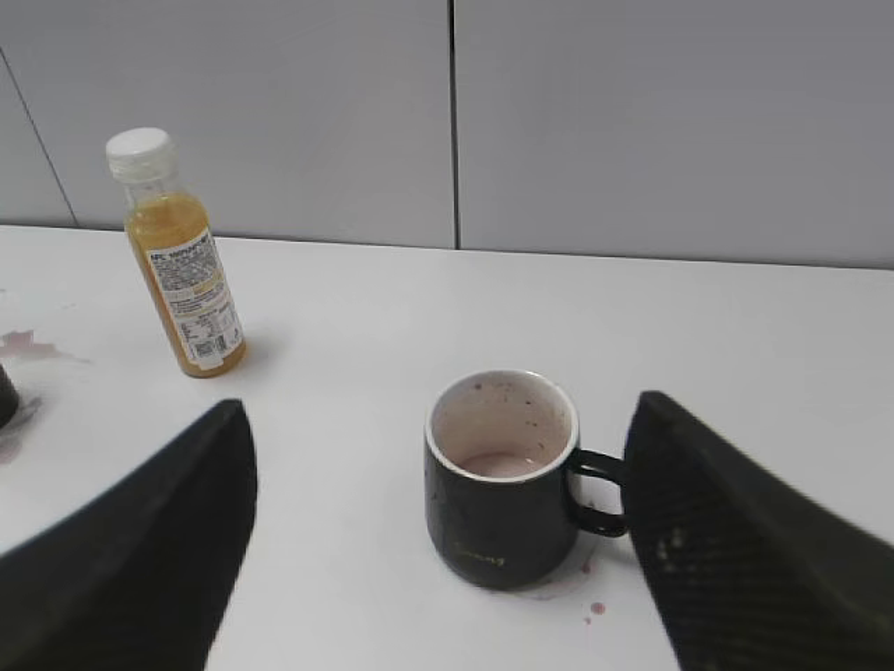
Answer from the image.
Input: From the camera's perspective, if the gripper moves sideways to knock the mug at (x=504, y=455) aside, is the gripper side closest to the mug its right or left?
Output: Right.
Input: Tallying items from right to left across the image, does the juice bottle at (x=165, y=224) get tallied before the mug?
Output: No.
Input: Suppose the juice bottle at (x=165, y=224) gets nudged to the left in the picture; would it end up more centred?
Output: No.
